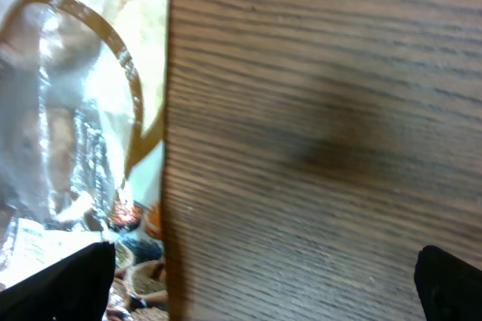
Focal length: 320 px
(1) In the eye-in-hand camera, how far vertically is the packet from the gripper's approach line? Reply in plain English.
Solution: Aligning the fingers with the packet, as seen in the wrist camera, takes a vertical move of 2.4 inches up.
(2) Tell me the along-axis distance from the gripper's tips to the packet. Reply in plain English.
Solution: Only counting the approach direction, the packet is forward of the fingertip plane by 2.5 inches.
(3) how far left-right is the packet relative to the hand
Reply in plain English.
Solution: Laterally, the packet lies away from the gripper tips by 3.3 inches left.
